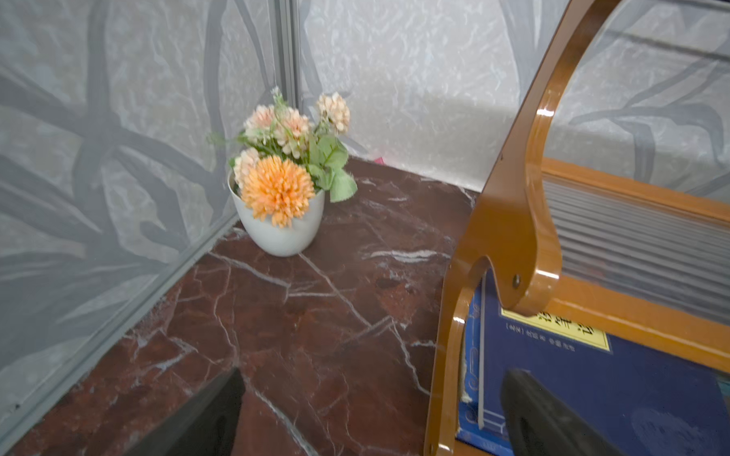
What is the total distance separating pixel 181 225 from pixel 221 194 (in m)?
0.073

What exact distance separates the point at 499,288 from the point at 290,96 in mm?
448

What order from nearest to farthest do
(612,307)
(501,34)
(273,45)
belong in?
(612,307), (501,34), (273,45)

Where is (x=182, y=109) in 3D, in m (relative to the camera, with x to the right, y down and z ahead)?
(-0.207, -0.125, 0.315)

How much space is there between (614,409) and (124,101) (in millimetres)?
473

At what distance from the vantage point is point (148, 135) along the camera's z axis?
287 millimetres

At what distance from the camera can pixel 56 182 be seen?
22.8 centimetres

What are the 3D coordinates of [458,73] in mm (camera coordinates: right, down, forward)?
(137, -212, 397)

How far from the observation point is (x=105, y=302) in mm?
289

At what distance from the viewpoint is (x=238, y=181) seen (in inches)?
10.38

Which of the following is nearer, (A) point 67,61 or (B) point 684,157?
(A) point 67,61

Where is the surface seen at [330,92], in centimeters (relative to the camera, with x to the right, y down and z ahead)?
(-5.9, -21.6, 46.9)

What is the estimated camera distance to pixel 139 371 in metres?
0.228

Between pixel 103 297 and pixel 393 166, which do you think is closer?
pixel 103 297

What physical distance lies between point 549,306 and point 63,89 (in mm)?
357

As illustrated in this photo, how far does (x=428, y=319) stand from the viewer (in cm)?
28.7

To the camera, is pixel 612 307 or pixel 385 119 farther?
pixel 385 119

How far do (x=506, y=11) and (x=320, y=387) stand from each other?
0.454m

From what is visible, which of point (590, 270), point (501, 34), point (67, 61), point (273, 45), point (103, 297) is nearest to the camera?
point (590, 270)

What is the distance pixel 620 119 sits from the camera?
0.374 meters

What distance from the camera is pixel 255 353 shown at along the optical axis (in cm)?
24.6

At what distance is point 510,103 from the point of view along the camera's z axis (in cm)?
39.8

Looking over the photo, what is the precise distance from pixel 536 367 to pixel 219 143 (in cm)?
42.8
